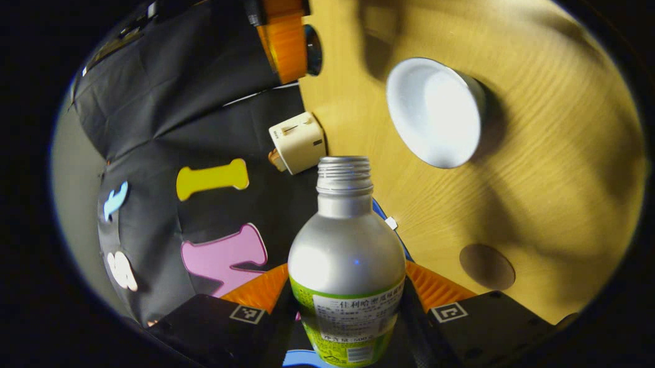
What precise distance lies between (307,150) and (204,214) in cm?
43.4

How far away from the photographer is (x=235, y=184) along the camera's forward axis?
0.619 meters

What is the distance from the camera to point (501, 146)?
0.322 feet

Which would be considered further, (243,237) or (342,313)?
(243,237)

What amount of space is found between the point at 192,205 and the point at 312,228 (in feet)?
2.181

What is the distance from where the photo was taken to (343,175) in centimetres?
8.8

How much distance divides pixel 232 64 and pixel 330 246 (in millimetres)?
814

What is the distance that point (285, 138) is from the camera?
1.961 ft

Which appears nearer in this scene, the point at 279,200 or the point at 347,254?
the point at 347,254

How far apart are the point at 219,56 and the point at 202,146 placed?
1.352 ft

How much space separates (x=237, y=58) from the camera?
56.7 centimetres

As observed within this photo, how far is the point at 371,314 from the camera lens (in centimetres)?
7.6

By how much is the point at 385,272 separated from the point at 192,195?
2.314 feet

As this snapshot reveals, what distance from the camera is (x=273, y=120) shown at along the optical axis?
67.1cm

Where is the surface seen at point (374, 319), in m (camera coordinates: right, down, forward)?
(0.021, 0.080, 0.077)

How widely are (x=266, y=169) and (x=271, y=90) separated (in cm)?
34.2

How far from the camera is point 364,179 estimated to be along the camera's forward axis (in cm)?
9.0

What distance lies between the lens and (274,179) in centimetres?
65.7

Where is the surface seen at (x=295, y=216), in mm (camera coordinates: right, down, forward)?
(-100, 116, 604)

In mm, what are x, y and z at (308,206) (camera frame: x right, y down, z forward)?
(-61, 83, 627)

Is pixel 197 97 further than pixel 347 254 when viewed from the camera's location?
Yes
